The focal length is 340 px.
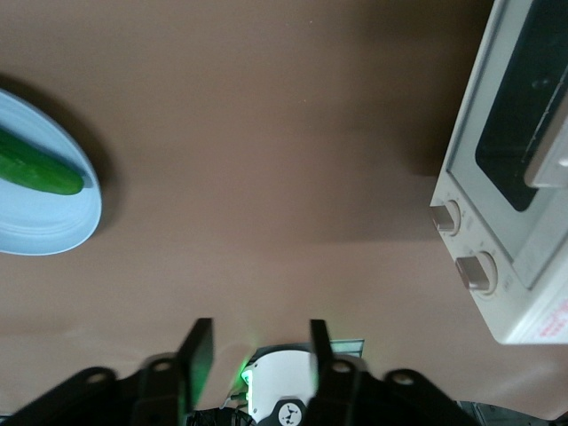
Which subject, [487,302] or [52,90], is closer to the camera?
[487,302]

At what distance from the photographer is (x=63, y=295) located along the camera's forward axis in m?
0.53

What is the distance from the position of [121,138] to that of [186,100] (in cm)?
8.7

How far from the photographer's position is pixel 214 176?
40.5cm

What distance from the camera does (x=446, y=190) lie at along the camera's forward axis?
0.36 meters

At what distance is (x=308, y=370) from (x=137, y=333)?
0.31 metres

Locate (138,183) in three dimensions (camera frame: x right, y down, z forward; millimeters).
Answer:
(-178, -36, 406)

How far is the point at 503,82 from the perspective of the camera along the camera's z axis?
274mm

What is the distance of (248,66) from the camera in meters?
0.33

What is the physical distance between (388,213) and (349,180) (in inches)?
3.06

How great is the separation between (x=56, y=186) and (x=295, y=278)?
330mm

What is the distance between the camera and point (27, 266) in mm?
486

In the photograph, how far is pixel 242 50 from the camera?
0.32m

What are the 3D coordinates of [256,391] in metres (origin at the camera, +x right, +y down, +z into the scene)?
(-0.058, 0.323, 0.615)

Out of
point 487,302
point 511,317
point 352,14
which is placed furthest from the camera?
point 352,14

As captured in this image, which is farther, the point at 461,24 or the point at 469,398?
the point at 469,398

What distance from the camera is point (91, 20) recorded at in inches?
11.77

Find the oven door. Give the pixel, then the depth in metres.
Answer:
(519, 115), 0.278 metres
